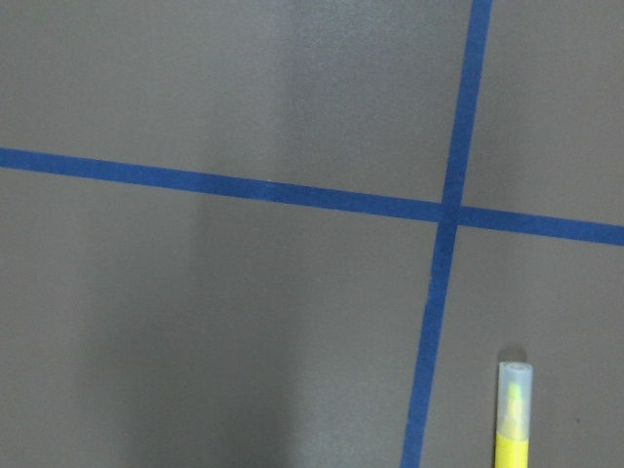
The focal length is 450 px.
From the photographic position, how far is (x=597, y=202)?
0.755ft

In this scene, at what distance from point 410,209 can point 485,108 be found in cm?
6.3

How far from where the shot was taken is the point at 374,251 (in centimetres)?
23.3

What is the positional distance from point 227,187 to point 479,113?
134 mm

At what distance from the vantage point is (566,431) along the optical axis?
23.6 cm

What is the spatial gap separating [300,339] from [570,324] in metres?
0.141

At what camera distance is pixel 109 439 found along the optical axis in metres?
0.240

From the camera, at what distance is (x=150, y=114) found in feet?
0.761

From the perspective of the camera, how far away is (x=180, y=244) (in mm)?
235

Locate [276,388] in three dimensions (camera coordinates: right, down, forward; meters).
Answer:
(-0.019, 0.082, 0.237)

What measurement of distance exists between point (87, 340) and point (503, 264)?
22.2 cm

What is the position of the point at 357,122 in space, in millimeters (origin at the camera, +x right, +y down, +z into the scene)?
(23, -56, 230)

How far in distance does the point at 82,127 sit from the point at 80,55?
0.121 feet

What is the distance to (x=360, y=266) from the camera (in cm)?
23.4

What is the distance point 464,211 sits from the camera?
231 mm

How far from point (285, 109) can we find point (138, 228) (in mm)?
98

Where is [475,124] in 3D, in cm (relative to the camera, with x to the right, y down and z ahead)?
(8.3, -5.5, 22.9)

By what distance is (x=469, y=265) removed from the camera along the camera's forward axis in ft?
0.763
